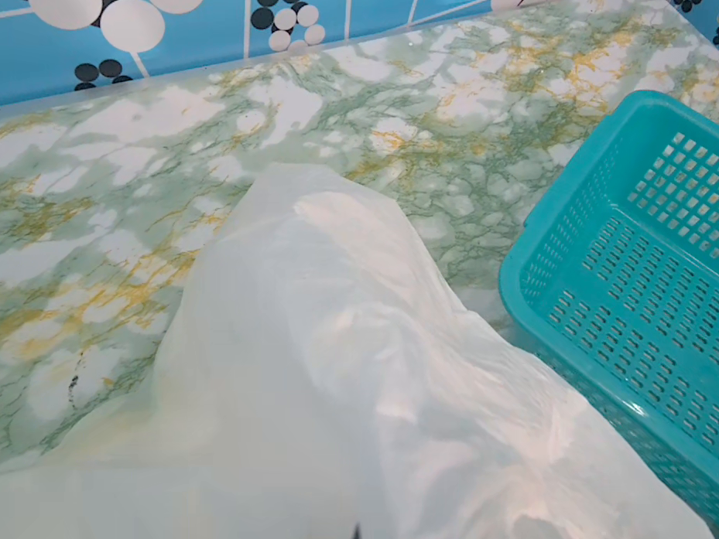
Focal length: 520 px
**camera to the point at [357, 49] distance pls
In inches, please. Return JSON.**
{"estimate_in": 21.8}

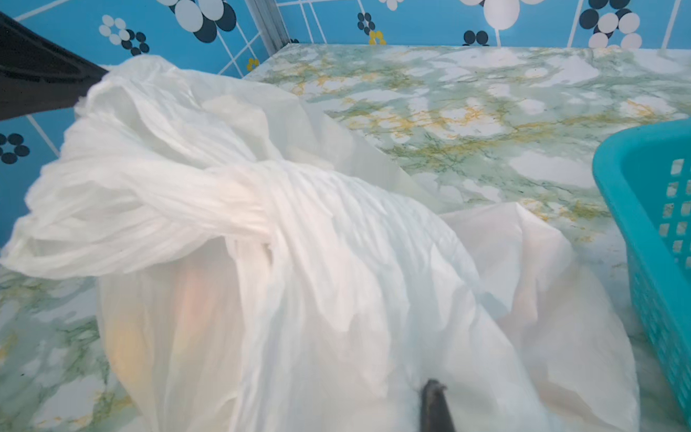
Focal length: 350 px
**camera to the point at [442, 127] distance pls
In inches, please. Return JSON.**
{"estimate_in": 15.5}

